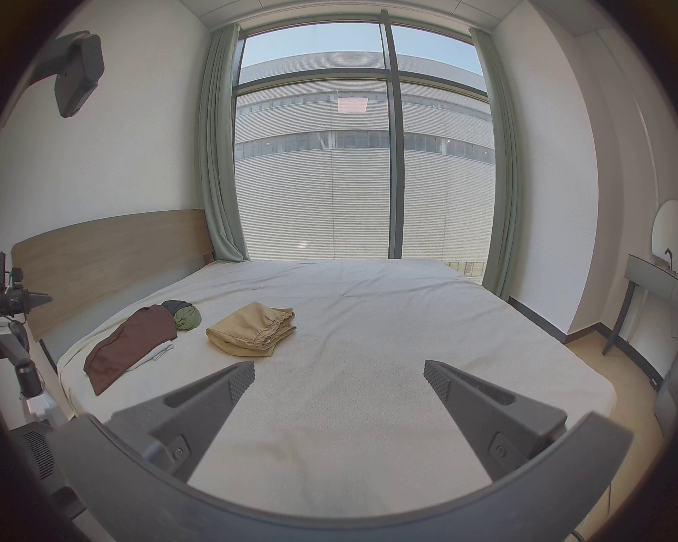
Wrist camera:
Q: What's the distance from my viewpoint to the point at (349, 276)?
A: 107.1 cm.
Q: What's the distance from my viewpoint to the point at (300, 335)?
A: 55.5 cm.
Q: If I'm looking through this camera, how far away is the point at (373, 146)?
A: 132.2 cm.
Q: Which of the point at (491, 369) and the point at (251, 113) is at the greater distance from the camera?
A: The point at (251, 113).
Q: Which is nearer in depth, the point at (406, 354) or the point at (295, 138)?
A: The point at (406, 354).
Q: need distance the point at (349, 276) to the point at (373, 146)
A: 111.6 cm.
